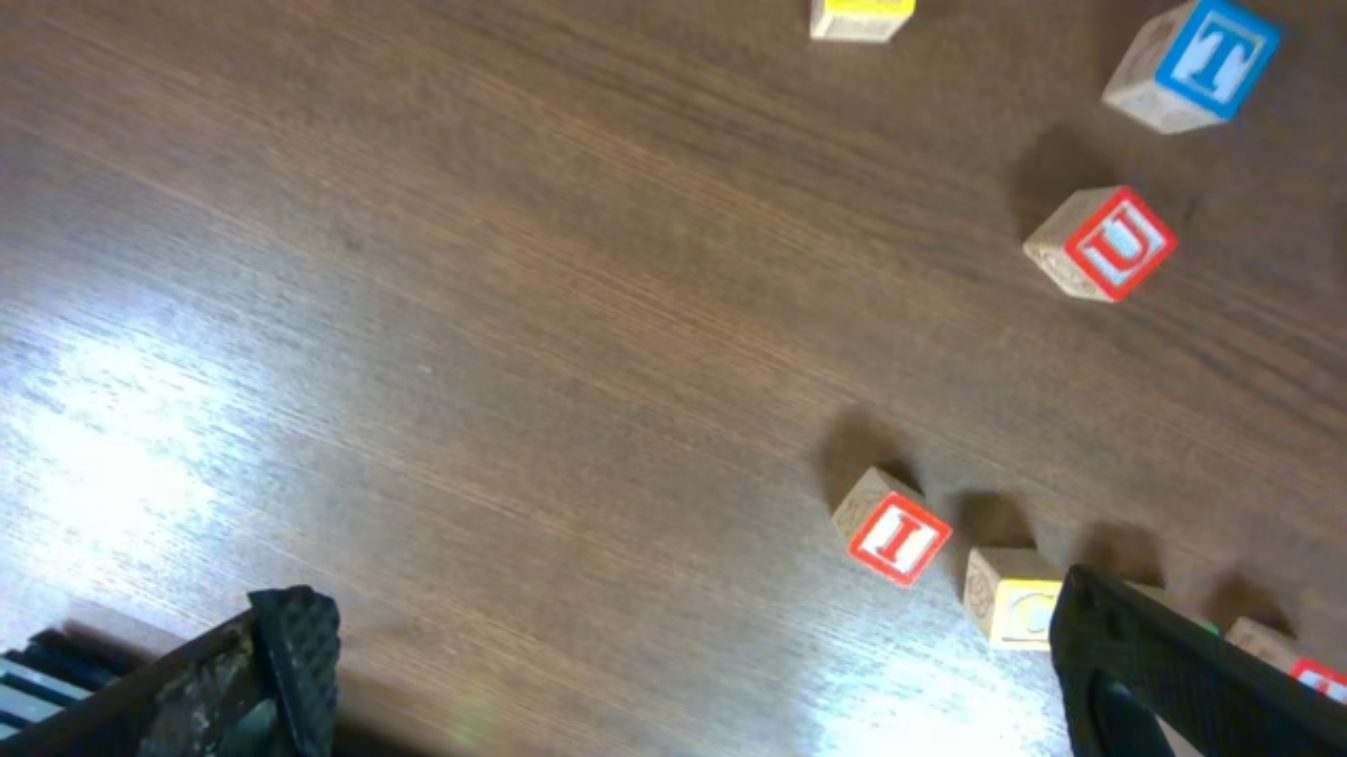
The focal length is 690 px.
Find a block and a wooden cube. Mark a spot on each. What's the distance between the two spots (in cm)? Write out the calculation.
Block: at (1101, 242), depth ≈ 23.8 cm
Wooden cube: at (1013, 585), depth ≈ 26.5 cm
Difference across the image ≈ 13.0 cm
Depth difference = 26.5 − 23.8 = 2.7 cm
Straight-line distance = √(difference across the image² + depth difference²) = √(13.0² + 2.7²) = 13.3 cm
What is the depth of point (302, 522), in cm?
30.4
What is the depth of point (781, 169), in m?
0.266
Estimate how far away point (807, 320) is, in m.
0.277
